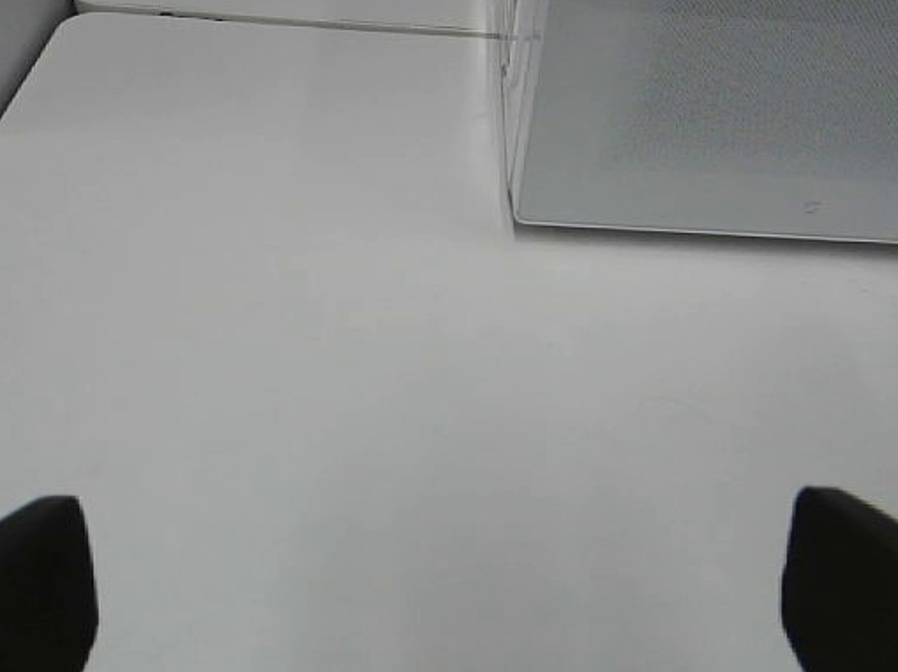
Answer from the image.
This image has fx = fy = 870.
Operator question: is the point at pixel (766, 87) on the right of the gripper? (yes/no)
=> yes
What is the forward (approach-axis) distance from the jaw tips to the point at pixel (766, 87)?
=> 340 mm
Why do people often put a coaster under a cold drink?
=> It keeps water that forms on the outside of the glass from marking the table.
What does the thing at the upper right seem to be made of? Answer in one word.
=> Metal
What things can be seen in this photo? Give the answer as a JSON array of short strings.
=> ["white flat surface", "grey panel with a fine dotted pattern", "black gripper fingers"]
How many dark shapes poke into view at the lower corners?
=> There are two dark shapes, one at each lower corner.
